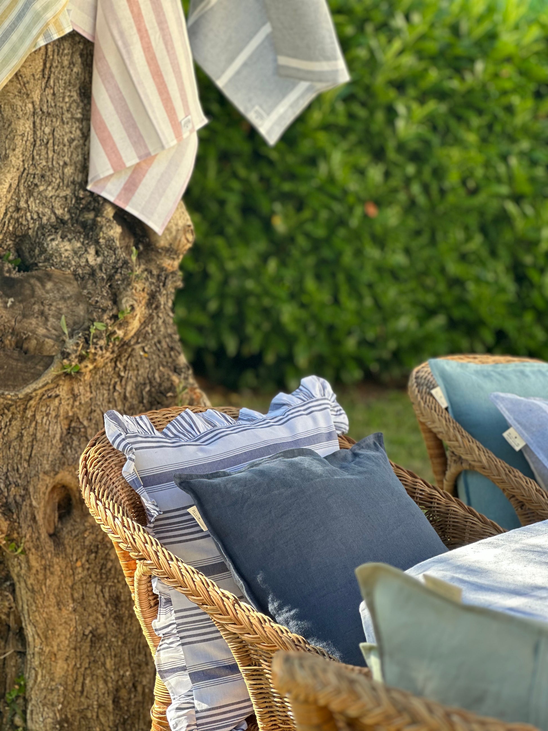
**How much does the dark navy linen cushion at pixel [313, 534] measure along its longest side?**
~1.6 ft

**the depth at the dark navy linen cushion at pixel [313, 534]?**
~6.2 ft

